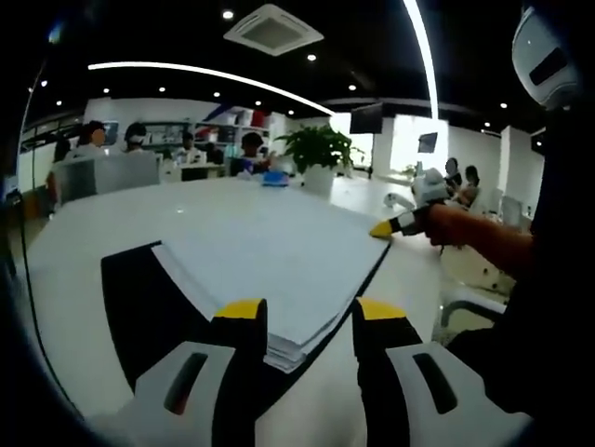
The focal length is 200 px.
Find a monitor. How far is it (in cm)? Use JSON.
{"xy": [366, 118], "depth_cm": 200.6}
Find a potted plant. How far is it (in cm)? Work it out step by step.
Location: (317, 149)
Edges: (296, 169), (349, 137)
Size in pixels = √((349 - 296)² + (169 - 137)²) = 62 px
Real size ≈ 26.4 cm
Distance = focal length · real size / size in pixels = 200 · 26.4 / 62 = 85.2 cm
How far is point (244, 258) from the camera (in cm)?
27.1
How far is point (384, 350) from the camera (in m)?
0.06
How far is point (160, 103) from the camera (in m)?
3.19
